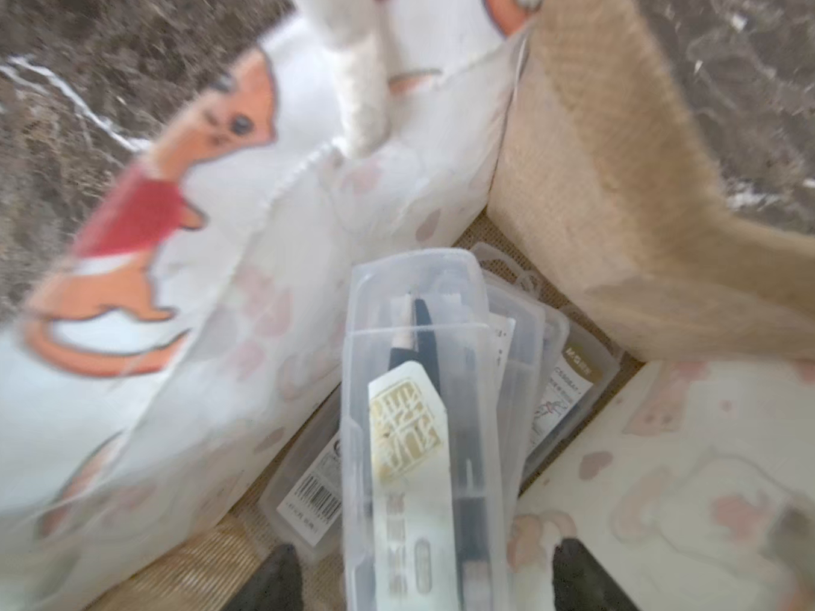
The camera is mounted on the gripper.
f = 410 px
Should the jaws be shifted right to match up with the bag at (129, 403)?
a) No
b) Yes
a) No

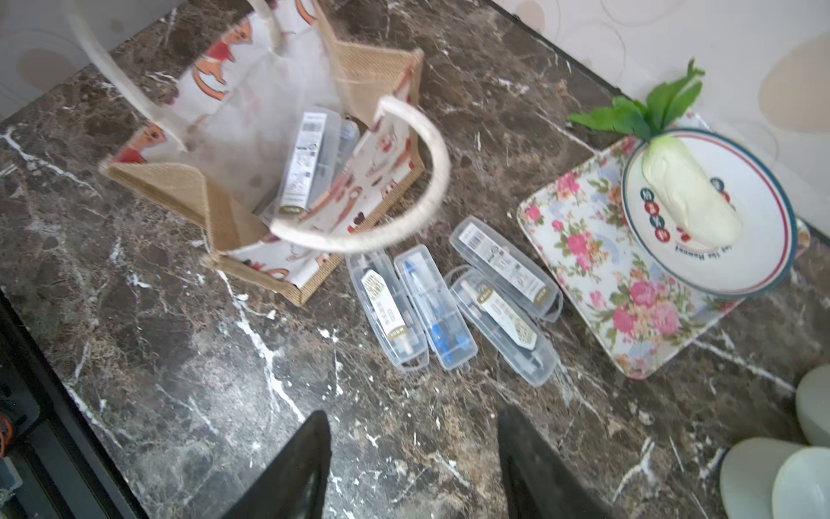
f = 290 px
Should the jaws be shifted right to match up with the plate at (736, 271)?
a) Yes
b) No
a) Yes

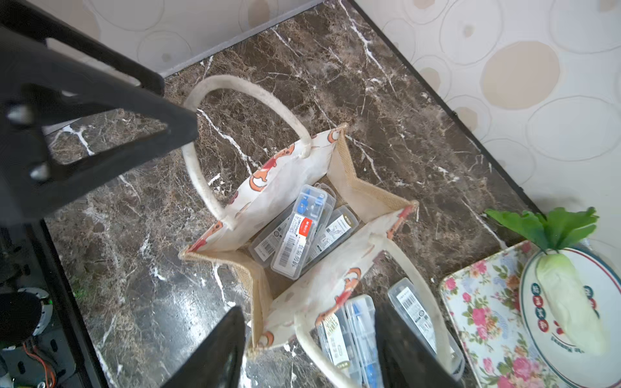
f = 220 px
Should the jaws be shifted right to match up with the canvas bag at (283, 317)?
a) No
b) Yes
a) No

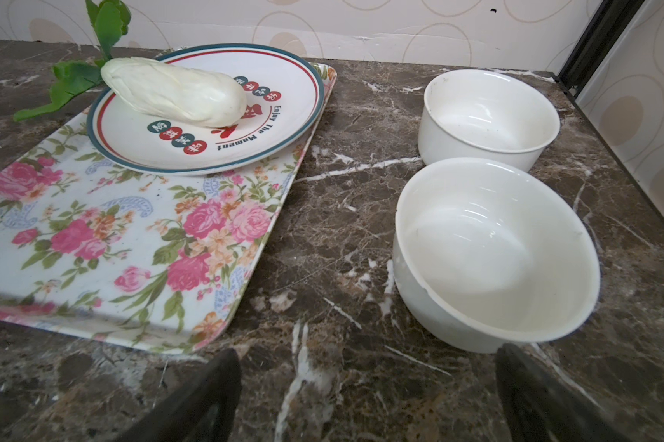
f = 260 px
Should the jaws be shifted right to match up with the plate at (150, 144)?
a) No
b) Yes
a) No

